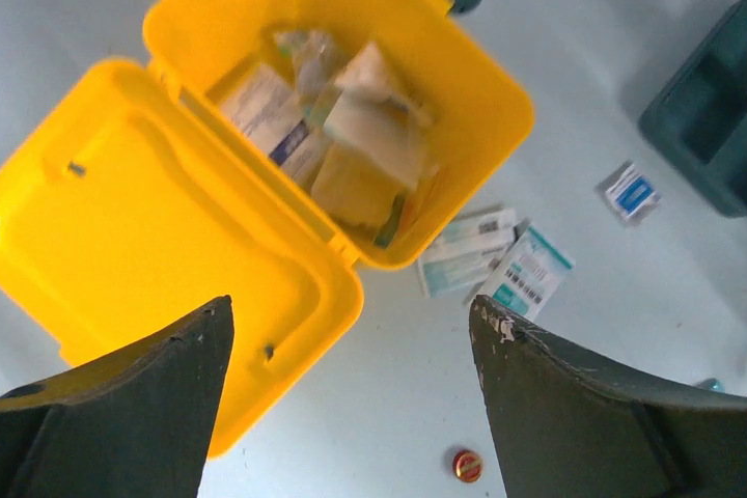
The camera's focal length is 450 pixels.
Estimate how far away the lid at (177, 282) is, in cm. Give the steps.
Real size ~ 21.8 cm
Edge pixels: (28, 139), (287, 387)
Apparent size = sqrt((287 - 28)**2 + (387 - 139)**2) = 359 px
Distance = focal length * real size / apparent size = 450 * 21.8 / 359 = 27.3 cm
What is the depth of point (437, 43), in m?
0.31
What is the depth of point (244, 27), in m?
0.35
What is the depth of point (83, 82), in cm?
26.2
